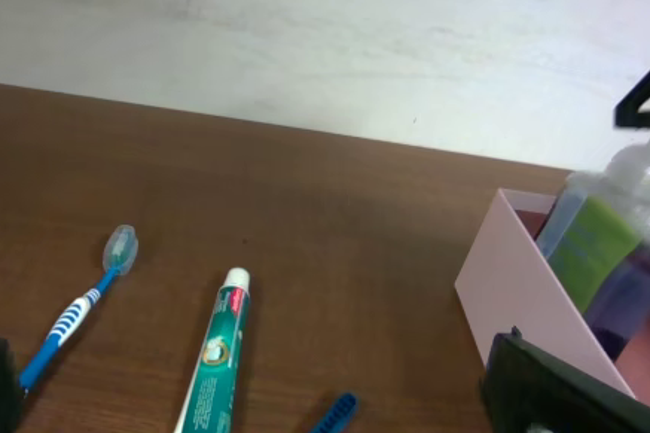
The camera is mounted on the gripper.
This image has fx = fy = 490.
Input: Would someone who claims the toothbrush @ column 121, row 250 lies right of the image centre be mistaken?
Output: yes
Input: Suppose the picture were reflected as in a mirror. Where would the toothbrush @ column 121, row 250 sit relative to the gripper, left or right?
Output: right
